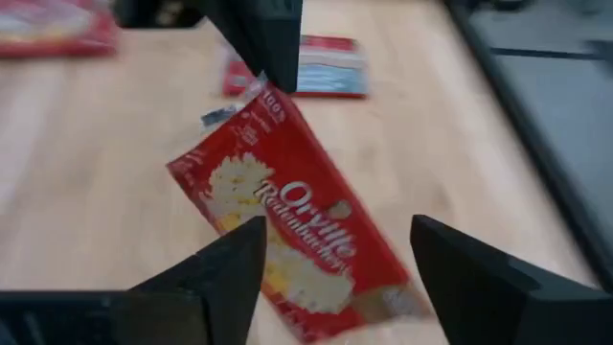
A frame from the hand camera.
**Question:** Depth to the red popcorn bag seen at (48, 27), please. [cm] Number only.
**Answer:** 32.5

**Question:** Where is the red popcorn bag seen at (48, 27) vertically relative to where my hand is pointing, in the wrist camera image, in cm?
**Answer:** up by 8.6

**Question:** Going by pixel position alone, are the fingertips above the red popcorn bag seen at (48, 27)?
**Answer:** no

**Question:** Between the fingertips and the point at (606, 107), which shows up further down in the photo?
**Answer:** the fingertips

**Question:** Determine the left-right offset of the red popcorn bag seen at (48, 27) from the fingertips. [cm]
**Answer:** left by 28.4

